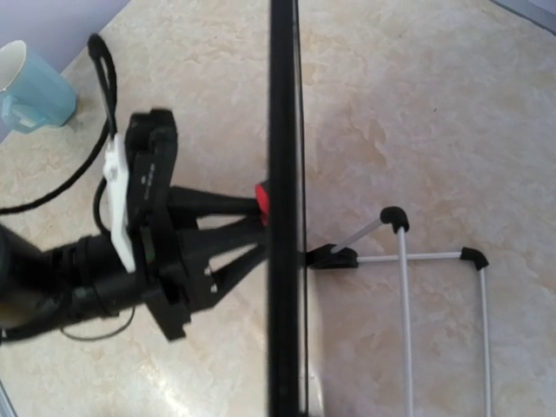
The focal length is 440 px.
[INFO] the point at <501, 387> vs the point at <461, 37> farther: the point at <461, 37>
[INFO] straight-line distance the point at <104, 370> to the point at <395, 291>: 30.4 cm
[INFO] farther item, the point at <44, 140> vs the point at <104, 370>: the point at <44, 140>
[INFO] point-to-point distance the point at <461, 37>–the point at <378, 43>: 8.8 cm
